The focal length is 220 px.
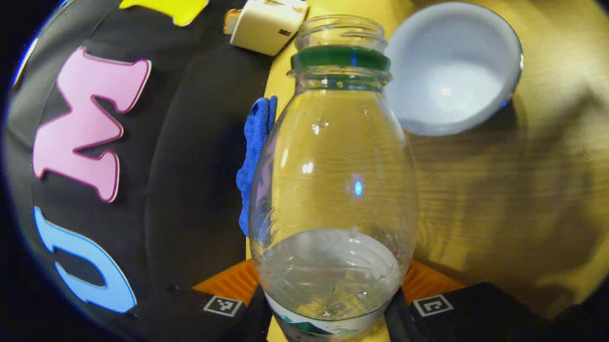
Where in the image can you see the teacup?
(452, 66)

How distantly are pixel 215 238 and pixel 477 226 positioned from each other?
50.7 centimetres

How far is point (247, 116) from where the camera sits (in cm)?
49.4

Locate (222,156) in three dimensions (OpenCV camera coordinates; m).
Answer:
(-0.195, -0.035, 0.490)

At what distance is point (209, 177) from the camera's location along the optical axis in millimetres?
469

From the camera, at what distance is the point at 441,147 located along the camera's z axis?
0.124 m

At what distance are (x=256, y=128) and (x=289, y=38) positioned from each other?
273 mm

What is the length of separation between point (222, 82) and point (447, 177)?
0.550 meters

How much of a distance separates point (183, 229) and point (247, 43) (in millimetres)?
556

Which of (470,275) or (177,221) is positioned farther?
(177,221)

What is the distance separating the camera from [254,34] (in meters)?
0.430

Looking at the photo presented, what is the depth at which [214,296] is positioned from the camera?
0.235 ft

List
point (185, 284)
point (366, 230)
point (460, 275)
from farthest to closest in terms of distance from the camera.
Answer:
point (185, 284) → point (460, 275) → point (366, 230)

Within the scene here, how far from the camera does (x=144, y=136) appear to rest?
37.7 centimetres

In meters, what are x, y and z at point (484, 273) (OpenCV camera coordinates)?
(0.103, 0.075, 0.081)

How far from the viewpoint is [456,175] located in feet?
0.368

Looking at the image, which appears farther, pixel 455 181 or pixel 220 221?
pixel 220 221

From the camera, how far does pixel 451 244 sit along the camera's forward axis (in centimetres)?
10.7
